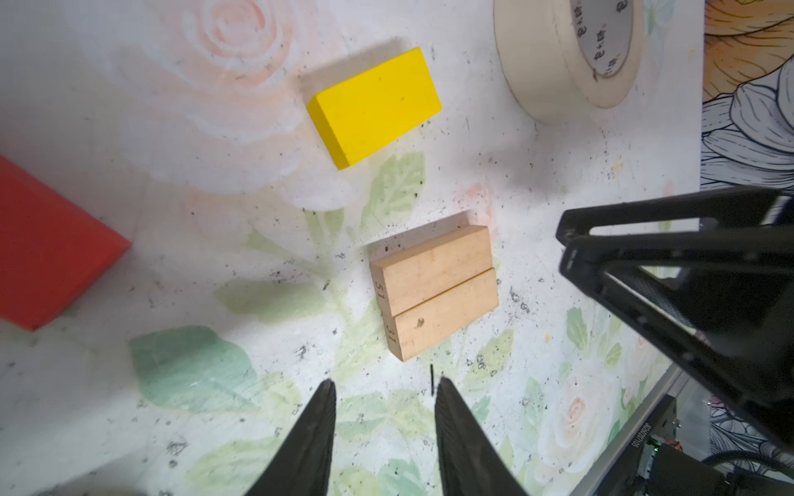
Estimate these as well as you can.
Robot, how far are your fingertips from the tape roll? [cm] 19.7
